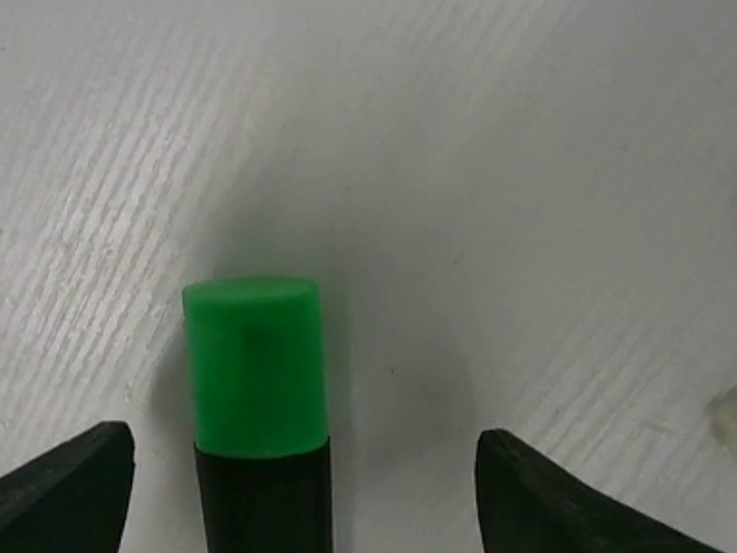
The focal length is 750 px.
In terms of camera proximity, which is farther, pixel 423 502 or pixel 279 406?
pixel 423 502

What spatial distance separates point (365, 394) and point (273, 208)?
4.2 cm

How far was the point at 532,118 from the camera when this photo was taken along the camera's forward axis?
0.141m

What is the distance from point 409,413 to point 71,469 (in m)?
0.068

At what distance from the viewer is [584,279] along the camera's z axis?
14.8cm

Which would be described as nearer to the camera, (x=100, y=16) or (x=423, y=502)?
(x=100, y=16)

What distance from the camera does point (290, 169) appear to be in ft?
0.467

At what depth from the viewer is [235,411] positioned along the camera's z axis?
0.134 meters

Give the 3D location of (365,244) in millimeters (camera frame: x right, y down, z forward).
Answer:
(-1, -6, 146)

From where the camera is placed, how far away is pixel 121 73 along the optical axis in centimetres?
13.8

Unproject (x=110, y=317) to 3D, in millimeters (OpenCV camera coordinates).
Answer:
(-52, 8, 148)

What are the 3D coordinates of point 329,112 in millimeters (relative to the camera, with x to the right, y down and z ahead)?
(-7, -30, 140)

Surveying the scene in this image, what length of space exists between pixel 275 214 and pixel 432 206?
0.030m

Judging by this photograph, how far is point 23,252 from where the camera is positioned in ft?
0.475

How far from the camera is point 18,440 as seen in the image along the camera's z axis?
153 millimetres

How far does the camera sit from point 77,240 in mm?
144

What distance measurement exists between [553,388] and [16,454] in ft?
0.373

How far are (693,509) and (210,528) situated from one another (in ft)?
0.334

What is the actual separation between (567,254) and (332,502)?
7.0 cm

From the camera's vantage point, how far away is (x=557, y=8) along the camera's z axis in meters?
0.138
